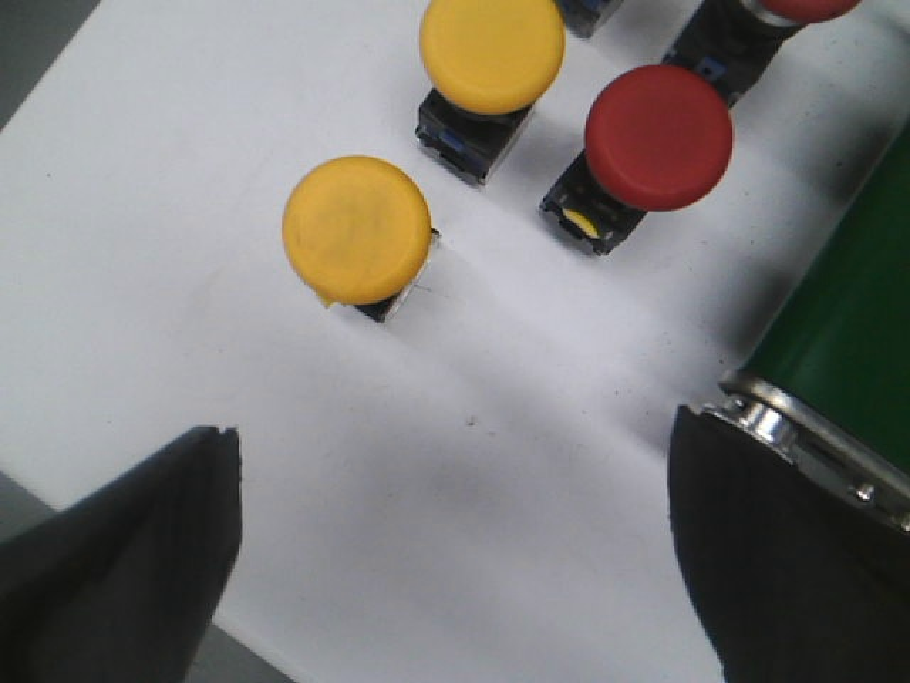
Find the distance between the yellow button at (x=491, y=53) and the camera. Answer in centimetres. 18.4
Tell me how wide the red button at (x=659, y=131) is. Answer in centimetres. 3.8
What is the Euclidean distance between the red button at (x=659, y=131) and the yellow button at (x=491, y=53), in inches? 1.9
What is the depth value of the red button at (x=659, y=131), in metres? 0.184
